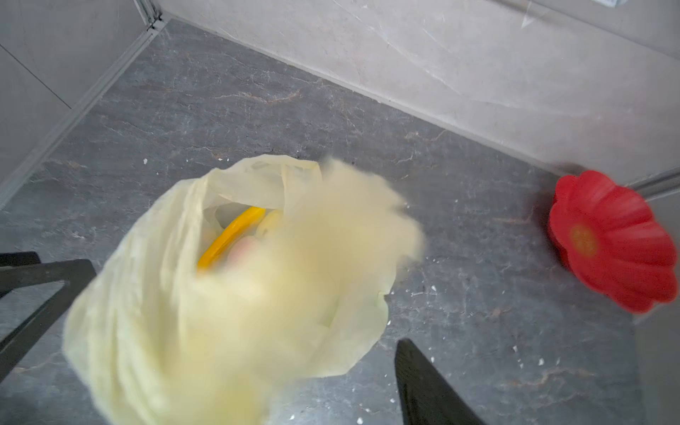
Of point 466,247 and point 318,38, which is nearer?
point 466,247

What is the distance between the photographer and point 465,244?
0.460 meters

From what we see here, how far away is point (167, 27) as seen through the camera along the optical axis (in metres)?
0.544

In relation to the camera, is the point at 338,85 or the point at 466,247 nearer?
the point at 466,247

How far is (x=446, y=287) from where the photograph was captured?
0.428m

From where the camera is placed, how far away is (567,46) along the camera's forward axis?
385 millimetres

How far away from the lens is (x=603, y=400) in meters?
0.399

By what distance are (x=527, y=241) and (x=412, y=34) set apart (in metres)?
0.440

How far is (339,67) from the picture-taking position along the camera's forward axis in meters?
0.546

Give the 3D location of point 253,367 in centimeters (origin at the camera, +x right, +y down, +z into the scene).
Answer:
(-3.9, 7.8, 12.8)

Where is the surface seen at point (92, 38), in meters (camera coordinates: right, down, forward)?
(-0.484, -0.340, 0.495)

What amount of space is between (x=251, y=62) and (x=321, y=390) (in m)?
0.617

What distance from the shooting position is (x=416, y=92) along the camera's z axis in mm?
535

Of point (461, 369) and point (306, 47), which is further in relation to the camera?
point (306, 47)

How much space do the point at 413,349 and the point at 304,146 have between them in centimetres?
44.4

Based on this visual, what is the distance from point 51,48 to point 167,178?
31.7 cm

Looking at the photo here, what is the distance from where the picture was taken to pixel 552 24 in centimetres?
36.9
